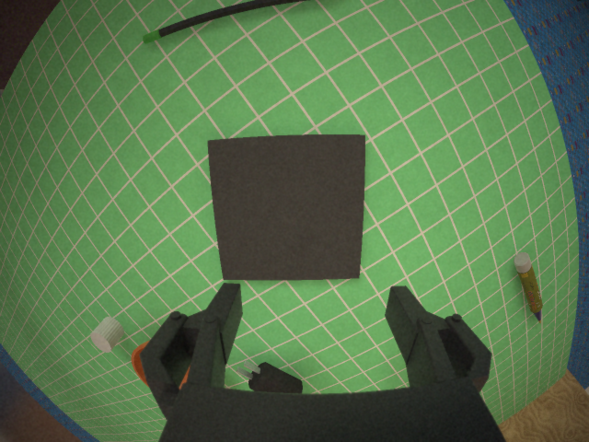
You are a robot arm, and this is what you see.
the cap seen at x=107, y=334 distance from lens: 205 mm
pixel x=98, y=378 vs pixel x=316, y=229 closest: pixel x=316, y=229
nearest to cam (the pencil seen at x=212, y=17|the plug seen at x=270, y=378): the pencil
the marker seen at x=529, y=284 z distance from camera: 185 mm
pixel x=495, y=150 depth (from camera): 166 mm
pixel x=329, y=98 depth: 162 mm
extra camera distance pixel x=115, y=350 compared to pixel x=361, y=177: 70 mm
